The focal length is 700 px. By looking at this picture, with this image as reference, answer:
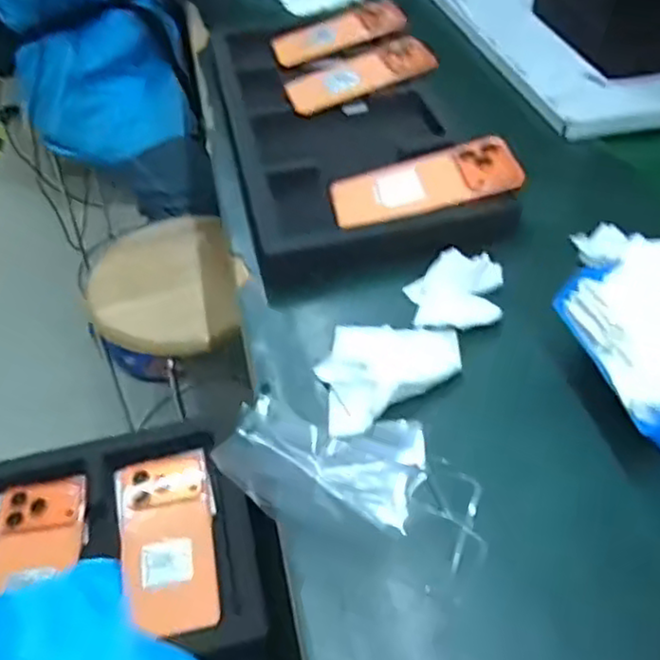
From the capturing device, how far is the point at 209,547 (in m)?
0.584

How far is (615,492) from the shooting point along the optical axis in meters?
0.441

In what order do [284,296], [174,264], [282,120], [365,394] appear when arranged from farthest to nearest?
[174,264]
[282,120]
[284,296]
[365,394]

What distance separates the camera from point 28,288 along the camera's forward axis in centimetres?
214.1

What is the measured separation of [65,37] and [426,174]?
81.7cm

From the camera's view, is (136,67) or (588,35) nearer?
(588,35)

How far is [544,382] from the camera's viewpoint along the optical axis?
0.495 meters

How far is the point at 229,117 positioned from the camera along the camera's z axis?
75.3 centimetres

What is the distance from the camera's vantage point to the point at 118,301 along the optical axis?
0.988 m

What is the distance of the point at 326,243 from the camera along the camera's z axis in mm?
587

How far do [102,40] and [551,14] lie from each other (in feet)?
2.401

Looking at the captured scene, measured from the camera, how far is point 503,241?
22.68 inches

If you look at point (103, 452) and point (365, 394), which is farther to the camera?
point (103, 452)

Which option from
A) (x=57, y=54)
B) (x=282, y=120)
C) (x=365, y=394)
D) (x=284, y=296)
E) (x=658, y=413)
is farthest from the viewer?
(x=57, y=54)

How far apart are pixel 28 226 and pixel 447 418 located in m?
1.898

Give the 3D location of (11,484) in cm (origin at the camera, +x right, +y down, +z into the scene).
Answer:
(-28.7, 13.9, 63.2)

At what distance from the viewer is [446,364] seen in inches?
19.60

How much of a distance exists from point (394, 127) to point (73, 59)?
0.717 meters

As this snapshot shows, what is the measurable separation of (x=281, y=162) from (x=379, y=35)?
26.5 cm

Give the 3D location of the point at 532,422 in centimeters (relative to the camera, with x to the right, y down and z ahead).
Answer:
(13.9, 6.3, 48.1)

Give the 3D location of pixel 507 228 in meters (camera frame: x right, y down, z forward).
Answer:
(0.148, -0.085, 0.582)

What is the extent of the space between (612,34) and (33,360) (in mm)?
1889

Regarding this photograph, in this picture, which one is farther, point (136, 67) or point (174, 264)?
point (136, 67)
